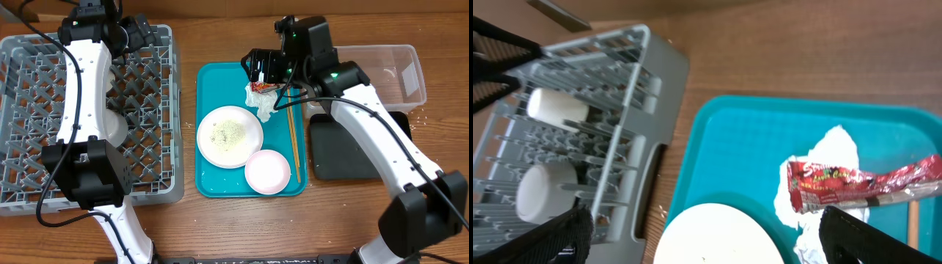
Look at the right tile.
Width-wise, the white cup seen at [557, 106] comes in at 6.2 centimetres.
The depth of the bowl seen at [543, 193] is 38.2 centimetres.
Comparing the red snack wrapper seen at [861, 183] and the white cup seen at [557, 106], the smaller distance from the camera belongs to the red snack wrapper.
